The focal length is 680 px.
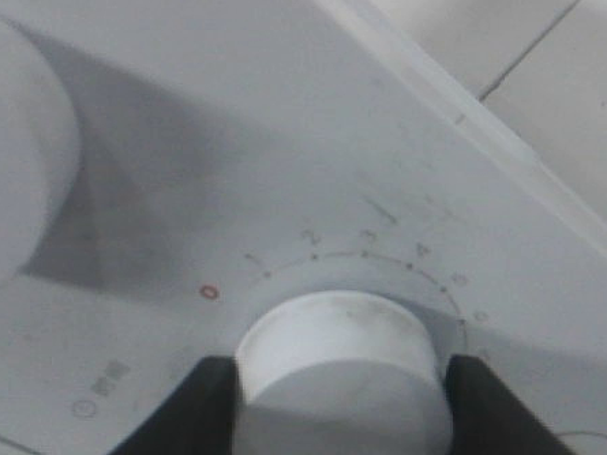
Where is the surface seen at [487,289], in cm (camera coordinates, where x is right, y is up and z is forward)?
(3.2, -1.1, 11.7)

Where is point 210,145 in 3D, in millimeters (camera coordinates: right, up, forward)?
(-13, 12, 100)

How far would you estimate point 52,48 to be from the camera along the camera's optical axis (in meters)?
0.092

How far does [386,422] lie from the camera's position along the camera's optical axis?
107mm

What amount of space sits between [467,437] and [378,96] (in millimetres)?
52

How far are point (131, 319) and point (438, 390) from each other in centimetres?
5.1

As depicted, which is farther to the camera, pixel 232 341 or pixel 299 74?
pixel 232 341

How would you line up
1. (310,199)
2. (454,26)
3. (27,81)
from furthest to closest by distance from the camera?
(454,26)
(310,199)
(27,81)

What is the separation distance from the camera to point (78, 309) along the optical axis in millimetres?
112

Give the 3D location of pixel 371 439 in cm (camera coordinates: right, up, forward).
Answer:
(1.1, -3.4, 10.8)

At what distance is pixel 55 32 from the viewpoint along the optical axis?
0.298 feet

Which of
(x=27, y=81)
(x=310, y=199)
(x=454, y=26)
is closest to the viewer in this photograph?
(x=27, y=81)

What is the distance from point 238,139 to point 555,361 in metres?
0.073

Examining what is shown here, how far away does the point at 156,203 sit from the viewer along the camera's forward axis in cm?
10.4

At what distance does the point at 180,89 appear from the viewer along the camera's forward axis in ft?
0.314

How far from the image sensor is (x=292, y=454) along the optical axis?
0.108m

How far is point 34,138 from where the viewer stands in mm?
82

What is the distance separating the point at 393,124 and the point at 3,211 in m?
0.054

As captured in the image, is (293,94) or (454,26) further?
(454,26)

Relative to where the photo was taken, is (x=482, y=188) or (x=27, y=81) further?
(x=482, y=188)

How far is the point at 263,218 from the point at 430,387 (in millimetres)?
37

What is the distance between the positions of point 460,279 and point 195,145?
0.164 feet

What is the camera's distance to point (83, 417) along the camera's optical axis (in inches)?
4.81
